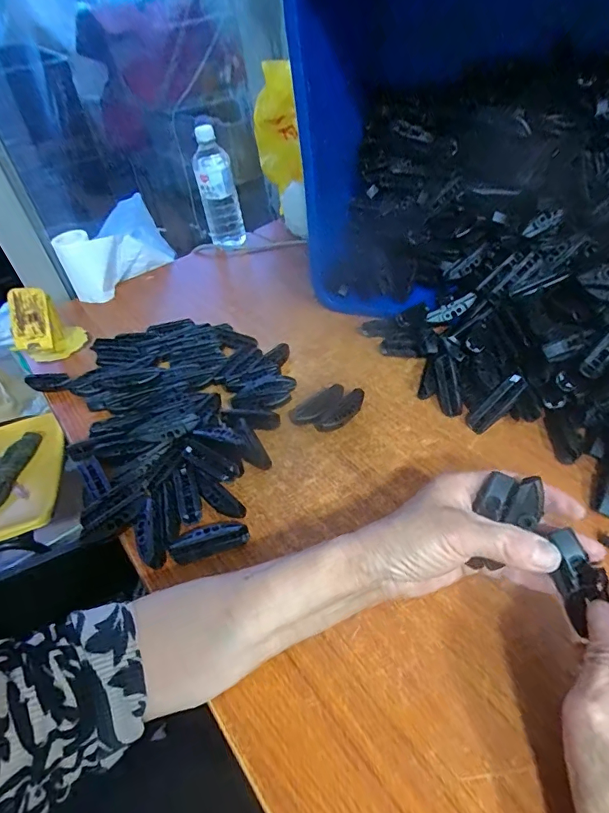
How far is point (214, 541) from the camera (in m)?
0.40
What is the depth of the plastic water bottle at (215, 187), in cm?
86.3
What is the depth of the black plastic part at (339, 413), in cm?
51.3
